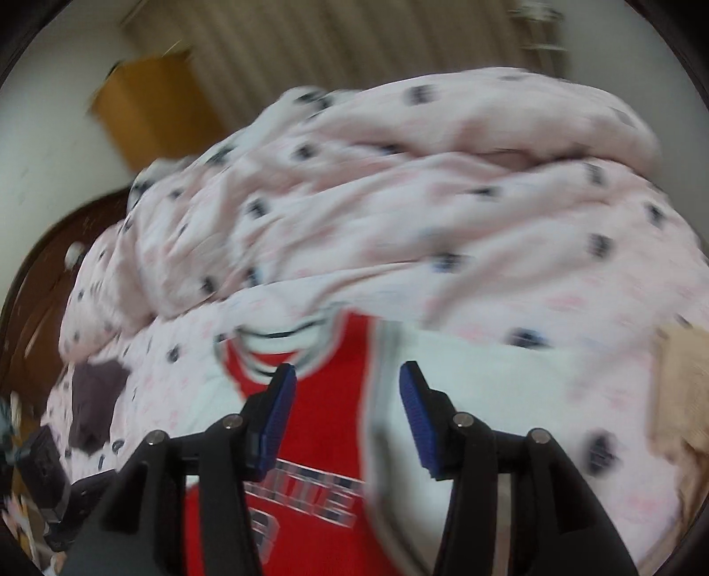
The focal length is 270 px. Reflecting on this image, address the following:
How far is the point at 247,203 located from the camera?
34.5cm

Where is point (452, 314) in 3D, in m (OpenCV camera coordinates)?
(0.086, 0.014, 0.212)

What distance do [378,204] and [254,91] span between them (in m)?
1.913

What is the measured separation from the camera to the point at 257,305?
310 millimetres

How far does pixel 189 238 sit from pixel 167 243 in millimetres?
71

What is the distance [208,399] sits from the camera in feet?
0.848

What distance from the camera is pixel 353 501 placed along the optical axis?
0.493ft

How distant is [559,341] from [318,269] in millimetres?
237

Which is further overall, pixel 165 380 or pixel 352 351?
pixel 165 380

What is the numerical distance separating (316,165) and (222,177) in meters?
0.141

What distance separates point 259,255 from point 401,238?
0.194 meters

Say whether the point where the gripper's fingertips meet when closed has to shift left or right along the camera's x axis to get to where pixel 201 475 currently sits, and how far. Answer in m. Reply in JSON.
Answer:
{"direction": "left", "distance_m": 0.039}

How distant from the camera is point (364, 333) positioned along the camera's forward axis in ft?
0.698

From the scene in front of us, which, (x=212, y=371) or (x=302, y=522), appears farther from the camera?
(x=212, y=371)

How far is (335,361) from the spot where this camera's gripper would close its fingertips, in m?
0.093

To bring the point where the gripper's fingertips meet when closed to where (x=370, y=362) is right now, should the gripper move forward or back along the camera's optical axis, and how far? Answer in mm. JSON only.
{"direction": "forward", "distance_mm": 80}

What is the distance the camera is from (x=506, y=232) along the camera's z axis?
0.673ft

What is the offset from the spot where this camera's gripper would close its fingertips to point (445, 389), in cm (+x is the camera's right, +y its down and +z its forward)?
(7.0, 3.1, 5.3)

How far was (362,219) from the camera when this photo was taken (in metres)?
0.266

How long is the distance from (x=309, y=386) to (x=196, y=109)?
6.969 ft

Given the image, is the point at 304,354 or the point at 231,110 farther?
the point at 231,110

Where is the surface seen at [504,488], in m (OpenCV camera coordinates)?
(0.097, 0.119, 0.117)

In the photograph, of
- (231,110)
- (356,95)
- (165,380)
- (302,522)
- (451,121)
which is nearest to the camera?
(302,522)

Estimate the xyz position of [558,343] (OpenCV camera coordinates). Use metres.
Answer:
(0.158, 0.034, 0.158)

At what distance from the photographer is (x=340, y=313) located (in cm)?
22.8

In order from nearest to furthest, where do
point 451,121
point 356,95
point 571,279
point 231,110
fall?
point 571,279 → point 451,121 → point 356,95 → point 231,110

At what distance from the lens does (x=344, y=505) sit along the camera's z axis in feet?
0.492
